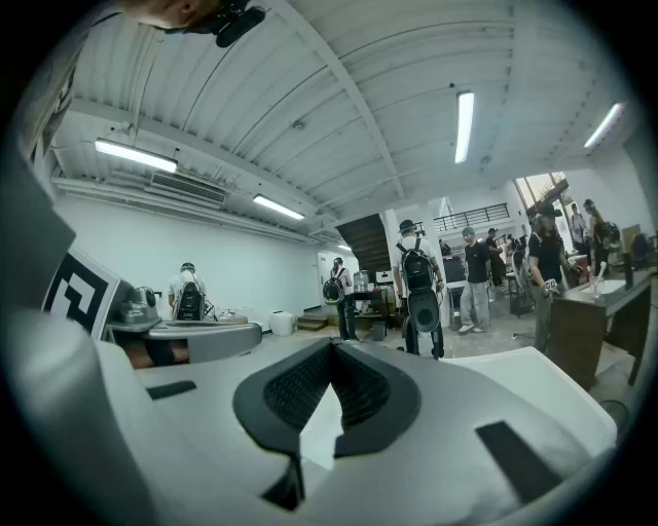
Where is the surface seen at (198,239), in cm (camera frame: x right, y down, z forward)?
(-260.0, -38.6, 251.7)

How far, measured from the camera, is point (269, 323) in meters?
3.455

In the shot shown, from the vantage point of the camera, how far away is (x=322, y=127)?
1.540 meters

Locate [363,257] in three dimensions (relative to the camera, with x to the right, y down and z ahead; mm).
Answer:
(1119, -68, 5151)

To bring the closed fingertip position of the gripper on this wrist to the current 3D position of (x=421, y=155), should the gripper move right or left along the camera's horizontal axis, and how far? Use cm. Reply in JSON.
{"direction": "right", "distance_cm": 146.4}

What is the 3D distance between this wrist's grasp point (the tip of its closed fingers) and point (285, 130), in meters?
2.197

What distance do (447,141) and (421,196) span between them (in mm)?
1346

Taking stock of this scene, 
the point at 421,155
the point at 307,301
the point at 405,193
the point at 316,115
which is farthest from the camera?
the point at 307,301

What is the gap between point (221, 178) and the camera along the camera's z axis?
6.753 feet

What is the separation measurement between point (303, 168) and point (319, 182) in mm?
444

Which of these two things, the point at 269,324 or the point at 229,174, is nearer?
the point at 229,174

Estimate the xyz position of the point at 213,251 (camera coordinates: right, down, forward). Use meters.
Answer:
(-2.404, -0.168, 2.743)

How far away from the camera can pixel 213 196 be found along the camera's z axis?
2171 millimetres

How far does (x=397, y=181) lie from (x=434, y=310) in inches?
86.39

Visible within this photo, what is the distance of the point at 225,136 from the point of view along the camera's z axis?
137.4cm

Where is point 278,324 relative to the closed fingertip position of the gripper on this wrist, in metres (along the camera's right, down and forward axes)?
(-1.170, 1.412, 3.143)

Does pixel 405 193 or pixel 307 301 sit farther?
pixel 307 301

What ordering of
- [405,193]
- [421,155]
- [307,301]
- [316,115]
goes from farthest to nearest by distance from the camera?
[307,301], [405,193], [421,155], [316,115]

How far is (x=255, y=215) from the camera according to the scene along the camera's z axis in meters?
3.444

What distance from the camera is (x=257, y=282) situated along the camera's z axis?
3.477m

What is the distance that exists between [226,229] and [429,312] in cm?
390.6

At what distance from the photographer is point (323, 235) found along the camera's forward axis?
4783 millimetres

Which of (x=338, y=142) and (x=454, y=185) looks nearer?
(x=338, y=142)

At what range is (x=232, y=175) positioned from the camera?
6.762 ft

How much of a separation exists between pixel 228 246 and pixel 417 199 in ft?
13.801

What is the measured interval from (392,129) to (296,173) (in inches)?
61.12

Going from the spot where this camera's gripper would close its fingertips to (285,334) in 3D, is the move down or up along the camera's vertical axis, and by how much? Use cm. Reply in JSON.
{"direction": "down", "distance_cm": 166.8}
